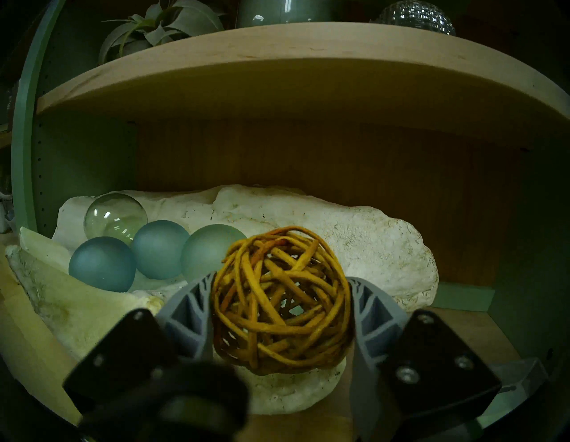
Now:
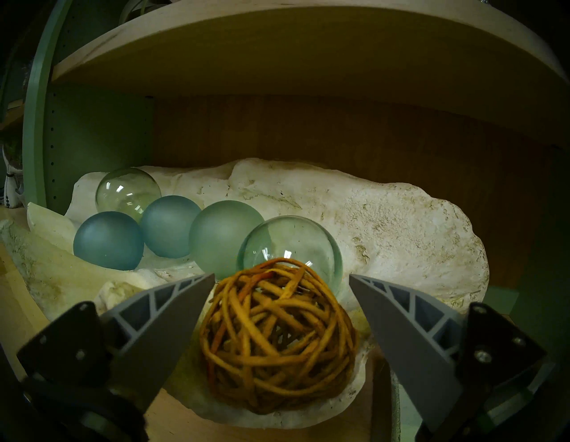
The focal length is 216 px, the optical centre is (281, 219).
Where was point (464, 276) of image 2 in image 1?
[418, 280]
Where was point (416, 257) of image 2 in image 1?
[379, 266]
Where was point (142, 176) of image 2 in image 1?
[128, 201]
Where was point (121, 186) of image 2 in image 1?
[109, 212]
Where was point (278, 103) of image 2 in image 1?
[256, 132]
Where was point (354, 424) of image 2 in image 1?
[340, 416]
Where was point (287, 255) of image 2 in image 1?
hidden
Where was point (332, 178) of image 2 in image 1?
[307, 201]
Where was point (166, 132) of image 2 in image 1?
[149, 156]
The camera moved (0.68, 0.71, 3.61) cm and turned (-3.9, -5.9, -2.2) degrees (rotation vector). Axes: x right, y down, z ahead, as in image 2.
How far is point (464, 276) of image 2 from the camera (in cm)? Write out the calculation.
Match in image 1: (418, 280)
Lens distortion: too large to triangulate
Estimated depth ≈ 14.5 cm
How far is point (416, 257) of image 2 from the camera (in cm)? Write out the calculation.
Match in image 1: (379, 266)
Lens distortion: too large to triangulate
Estimated depth ≈ 18.3 cm
